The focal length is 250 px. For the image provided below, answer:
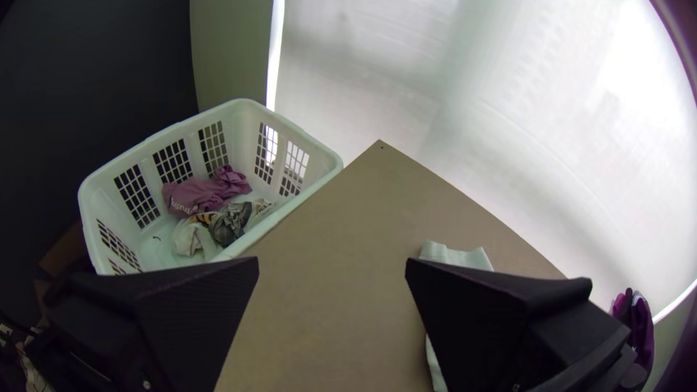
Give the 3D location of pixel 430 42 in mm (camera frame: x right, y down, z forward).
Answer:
(220, -350, 442)

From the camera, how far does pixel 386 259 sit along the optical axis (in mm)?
411

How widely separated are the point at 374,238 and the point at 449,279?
364 millimetres

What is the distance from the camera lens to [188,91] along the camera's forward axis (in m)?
1.053

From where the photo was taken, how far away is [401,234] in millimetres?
450

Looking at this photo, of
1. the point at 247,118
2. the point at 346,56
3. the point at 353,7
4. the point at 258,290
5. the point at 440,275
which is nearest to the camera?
the point at 440,275

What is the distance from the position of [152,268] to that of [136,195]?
20.3cm

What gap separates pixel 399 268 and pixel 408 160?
0.299m

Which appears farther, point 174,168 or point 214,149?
point 214,149

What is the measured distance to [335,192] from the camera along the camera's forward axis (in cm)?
48.8

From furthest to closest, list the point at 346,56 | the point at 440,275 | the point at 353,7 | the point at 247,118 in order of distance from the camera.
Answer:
the point at 247,118 → the point at 346,56 → the point at 353,7 → the point at 440,275

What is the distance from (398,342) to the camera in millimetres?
320

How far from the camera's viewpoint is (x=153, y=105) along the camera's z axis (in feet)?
3.023

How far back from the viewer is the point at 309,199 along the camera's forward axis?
466 mm

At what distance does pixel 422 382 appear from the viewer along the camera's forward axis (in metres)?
0.280

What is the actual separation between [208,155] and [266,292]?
0.514 metres

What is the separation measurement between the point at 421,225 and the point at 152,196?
68.7 centimetres

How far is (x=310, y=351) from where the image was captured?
0.296 meters

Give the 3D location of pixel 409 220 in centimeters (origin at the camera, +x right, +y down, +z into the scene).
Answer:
(15.3, 3.8, 47.4)

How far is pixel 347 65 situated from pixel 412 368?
68.1 centimetres

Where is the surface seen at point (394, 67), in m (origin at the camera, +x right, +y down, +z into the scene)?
(0.154, -0.322, 0.530)

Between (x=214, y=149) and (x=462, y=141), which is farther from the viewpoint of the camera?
(x=214, y=149)

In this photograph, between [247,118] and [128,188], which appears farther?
[247,118]
